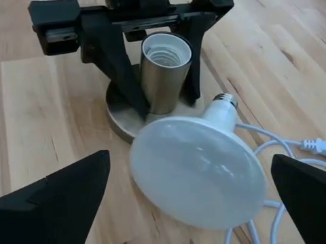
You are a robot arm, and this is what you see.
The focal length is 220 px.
Does the spot at pixel <147, 87> or the spot at pixel <236, 76> sit farther from the camera?
=> The spot at pixel <236, 76>
Does the spot at pixel <275, 70> or the lightbulb at <191, 166> sit farther from the camera?
=> The spot at pixel <275, 70>
Does the spot at pixel <139, 215> or the spot at pixel <205, 80> sit farther from the camera?
=> The spot at pixel <205, 80>
Does the spot at pixel <107, 213> or the spot at pixel <233, 214> sit farther from the camera?
=> The spot at pixel <107, 213>
Not the pixel distance, the real one: how far is the spot at pixel <236, 76> from the spot at pixel <275, 70>? No need to be exact.
=> 6 cm
